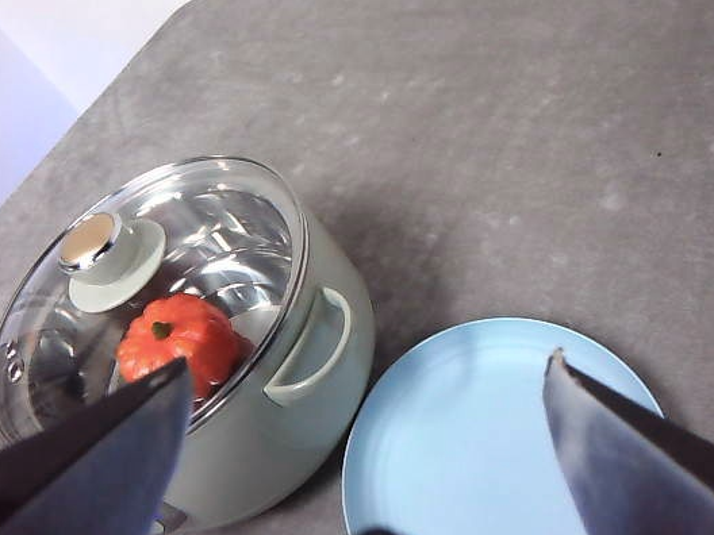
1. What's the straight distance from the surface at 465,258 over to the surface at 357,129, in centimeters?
22.3 centimeters
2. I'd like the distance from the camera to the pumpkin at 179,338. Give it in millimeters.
415 millimeters
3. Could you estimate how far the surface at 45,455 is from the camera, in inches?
3.4 inches
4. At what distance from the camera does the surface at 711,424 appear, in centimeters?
35.3 centimeters
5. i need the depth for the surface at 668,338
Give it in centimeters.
39.1 centimeters
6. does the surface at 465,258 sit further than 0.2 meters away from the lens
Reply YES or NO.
YES
